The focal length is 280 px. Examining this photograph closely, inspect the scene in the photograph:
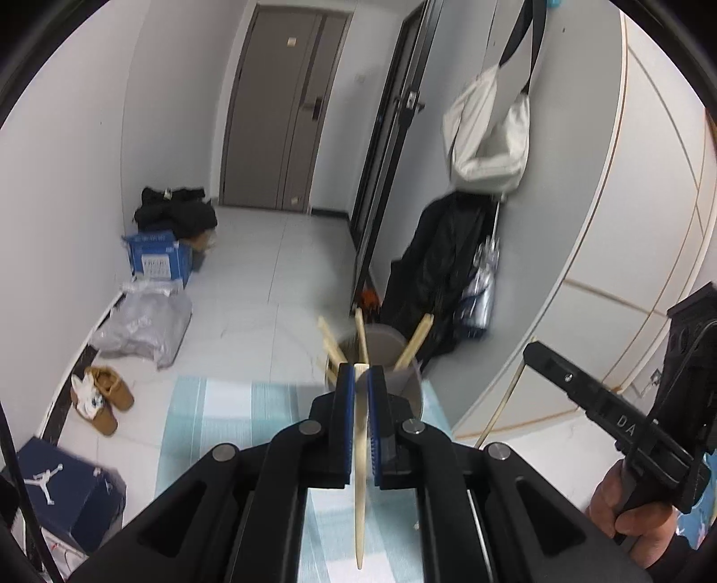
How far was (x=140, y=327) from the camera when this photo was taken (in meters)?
0.747

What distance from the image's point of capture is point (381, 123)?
71.03 inches

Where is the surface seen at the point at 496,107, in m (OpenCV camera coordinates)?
(0.318, -0.453, 0.452)

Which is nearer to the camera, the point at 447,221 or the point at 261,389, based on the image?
the point at 261,389

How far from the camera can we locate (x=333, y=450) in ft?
0.225

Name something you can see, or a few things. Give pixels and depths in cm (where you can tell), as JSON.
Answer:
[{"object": "grey utensil holder", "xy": [403, 381], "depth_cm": 31.0}, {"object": "blue box", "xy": [157, 260], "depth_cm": 103.6}, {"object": "teal checked tablecloth", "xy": [224, 417], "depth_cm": 34.3}, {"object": "plastic bag", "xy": [144, 323], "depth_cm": 76.8}, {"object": "wooden chopstick", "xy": [360, 485]}, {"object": "shoebox", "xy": [54, 489]}]

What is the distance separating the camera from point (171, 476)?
0.243 m

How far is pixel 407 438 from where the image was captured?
0.234ft

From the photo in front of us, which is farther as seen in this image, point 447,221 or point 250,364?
point 250,364

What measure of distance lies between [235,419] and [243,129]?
2.429 metres

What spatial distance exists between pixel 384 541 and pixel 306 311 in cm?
111.0

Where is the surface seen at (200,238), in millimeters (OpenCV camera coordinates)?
(-776, -333, 1173)

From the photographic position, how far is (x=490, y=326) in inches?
22.78

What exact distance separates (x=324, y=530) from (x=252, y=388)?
239 millimetres

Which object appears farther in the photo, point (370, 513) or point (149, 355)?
point (149, 355)

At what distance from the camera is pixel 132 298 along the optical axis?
0.857m

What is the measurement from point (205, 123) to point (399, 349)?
2.269 metres

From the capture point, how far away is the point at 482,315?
544mm
